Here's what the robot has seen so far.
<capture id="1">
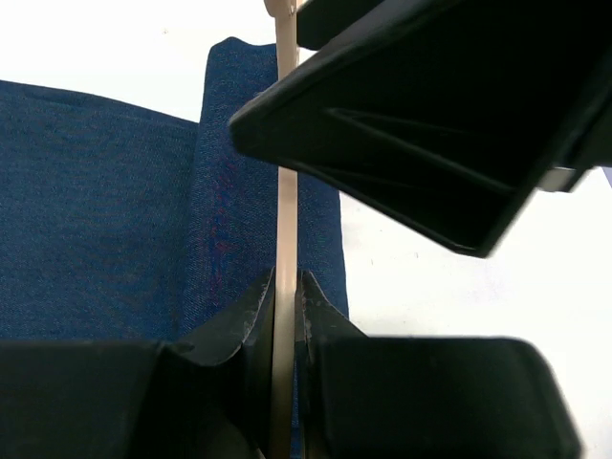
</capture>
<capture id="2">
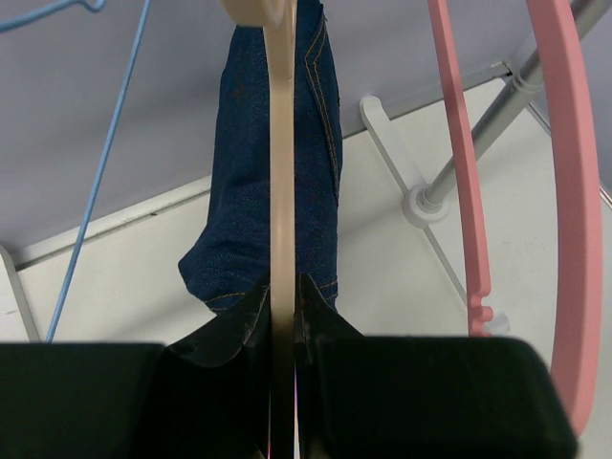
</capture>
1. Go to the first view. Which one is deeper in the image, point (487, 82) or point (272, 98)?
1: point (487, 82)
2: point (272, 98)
2
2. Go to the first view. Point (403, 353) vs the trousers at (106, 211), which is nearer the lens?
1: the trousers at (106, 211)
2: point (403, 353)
2
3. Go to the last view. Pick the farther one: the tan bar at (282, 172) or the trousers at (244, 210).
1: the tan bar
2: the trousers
2
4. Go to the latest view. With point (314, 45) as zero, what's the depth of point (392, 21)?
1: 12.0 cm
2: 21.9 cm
2
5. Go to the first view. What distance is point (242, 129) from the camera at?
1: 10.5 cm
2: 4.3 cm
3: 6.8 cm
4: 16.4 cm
1
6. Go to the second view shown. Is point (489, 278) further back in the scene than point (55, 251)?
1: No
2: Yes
1
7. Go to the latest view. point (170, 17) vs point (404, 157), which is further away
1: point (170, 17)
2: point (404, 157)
2
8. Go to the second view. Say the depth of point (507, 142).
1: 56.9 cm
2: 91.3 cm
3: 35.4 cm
1
